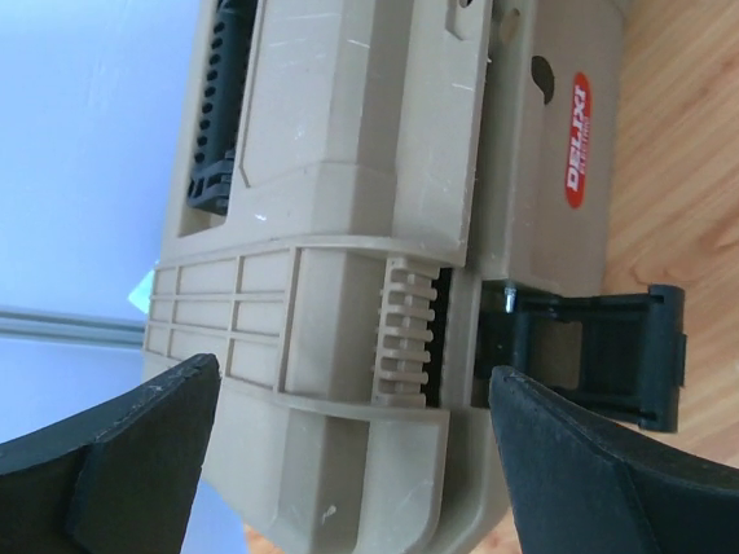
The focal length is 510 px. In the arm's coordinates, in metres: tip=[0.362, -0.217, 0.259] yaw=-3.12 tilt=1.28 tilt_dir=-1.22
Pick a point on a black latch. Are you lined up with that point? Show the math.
Black latch: pixel (624, 348)
Spot straight below the gripper: (645, 412)
Error right in the image: about 0.043 m (measured parallel to the ground, though from here the point appears left of the landing spot)
Error up in the image: about 0.014 m
Image right, in the arm's axes = (cos(yaw), sin(yaw)) = (cos(-3.12), sin(-3.12)) = (-1.000, -0.022)
Image up, in the arm's axes = (-sin(yaw), cos(yaw)) = (0.022, -1.000)
Move = error right * image right + error up * image up = 0.043 * (-1.000, -0.022) + 0.014 * (0.022, -1.000) = (-0.043, -0.015) m
Target = tip + move = (0.362, -0.217) + (-0.043, -0.015) = (0.319, -0.232) m
Length of the move = sqrt((-0.043)^2 + (-0.015)^2) = 0.046 m
Lined up (within 0.02 m)? 0.046 >= 0.02, so no
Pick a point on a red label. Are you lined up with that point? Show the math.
Red label: pixel (581, 96)
Spot straight below the gripper: (645, 412)
Error right in the image: about 0.011 m (measured parallel to the ground, though from here the point appears left of the landing spot)
Error up in the image: about 0.179 m
Image right, in the arm's axes = (cos(yaw), sin(yaw)) = (cos(-3.12), sin(-3.12)) = (-1.000, -0.022)
Image up, in the arm's axes = (-sin(yaw), cos(yaw)) = (0.022, -1.000)
Move = error right * image right + error up * image up = 0.011 * (-1.000, -0.022) + 0.179 * (0.022, -1.000) = (-0.007, -0.179) m
Target = tip + move = (0.362, -0.217) + (-0.007, -0.179) = (0.355, -0.396) m
Length of the move = sqrt((-0.007)^2 + (-0.179)^2) = 0.179 m
Lined up (within 0.02 m)? 0.179 >= 0.02, so no
